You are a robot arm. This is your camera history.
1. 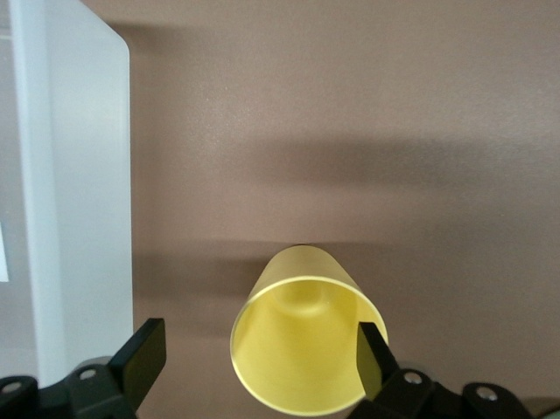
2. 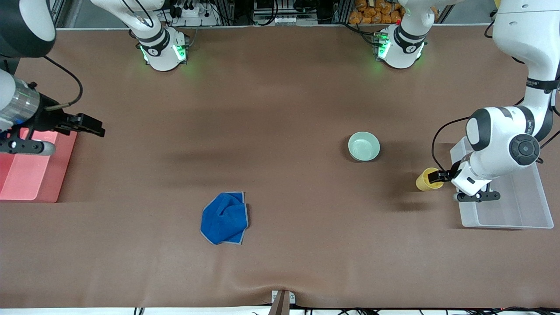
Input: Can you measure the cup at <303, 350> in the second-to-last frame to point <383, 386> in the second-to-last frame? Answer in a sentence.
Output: The straight-line distance between the cup at <303, 350> in the second-to-last frame and point <383, 386> in the second-to-last frame is 4.5 in.
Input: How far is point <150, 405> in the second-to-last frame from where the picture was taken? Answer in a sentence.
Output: Relative to the camera, point <150, 405> in the second-to-last frame sits at a depth of 10.6 in.
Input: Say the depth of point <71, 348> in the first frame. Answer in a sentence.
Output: Seen from the camera, point <71, 348> in the first frame lies at a depth of 6.6 in.
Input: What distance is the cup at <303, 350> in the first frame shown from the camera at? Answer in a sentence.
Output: The cup at <303, 350> in the first frame shown appears at a camera distance of 8.5 in.
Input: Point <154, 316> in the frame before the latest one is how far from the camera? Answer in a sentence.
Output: The depth of point <154, 316> in the frame before the latest one is 9.9 in.
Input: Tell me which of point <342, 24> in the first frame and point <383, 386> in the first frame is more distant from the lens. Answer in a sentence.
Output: When point <342, 24> in the first frame and point <383, 386> in the first frame are compared by camera distance, the farther is point <342, 24> in the first frame.
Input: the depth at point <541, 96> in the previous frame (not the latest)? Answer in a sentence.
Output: From the lens, point <541, 96> in the previous frame (not the latest) is about 8.4 in away.
